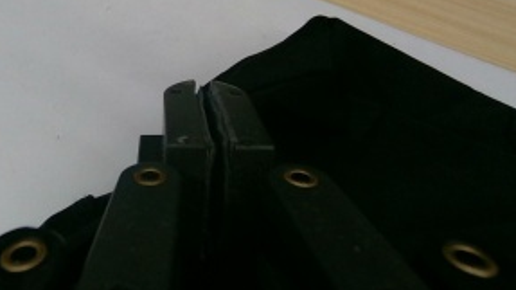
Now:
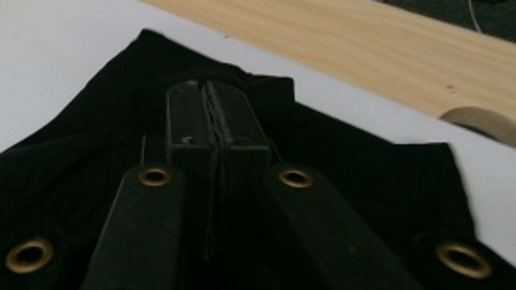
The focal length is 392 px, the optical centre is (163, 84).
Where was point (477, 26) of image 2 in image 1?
out of view
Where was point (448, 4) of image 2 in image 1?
hidden
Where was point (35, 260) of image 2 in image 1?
on the gripper
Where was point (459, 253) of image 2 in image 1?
on the gripper
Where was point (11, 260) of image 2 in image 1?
on the gripper
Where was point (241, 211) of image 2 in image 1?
on the gripper
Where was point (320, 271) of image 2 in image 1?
on the gripper
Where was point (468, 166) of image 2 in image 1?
out of view
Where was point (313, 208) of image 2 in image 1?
on the gripper
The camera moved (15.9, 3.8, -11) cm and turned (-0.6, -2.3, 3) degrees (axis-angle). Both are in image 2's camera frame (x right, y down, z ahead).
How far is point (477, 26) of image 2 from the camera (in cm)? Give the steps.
Same point in image 1: out of view, so can't triangulate
Depth by eye ~ 107.8 cm
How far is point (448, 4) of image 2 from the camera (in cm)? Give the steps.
Same point in image 1: hidden, so can't triangulate
Depth by eye ~ 113.5 cm
